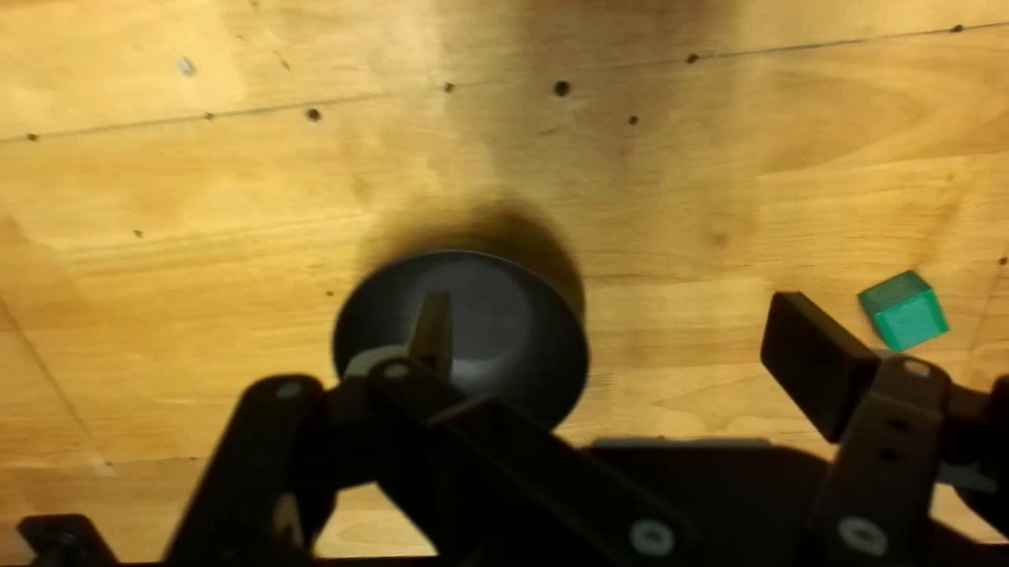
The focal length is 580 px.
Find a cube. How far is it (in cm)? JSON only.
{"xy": [903, 310], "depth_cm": 39.8}
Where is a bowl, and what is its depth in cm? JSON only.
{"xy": [504, 315], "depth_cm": 43.7}
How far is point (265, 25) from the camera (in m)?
0.362
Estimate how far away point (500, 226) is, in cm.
40.9
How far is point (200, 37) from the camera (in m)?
0.368
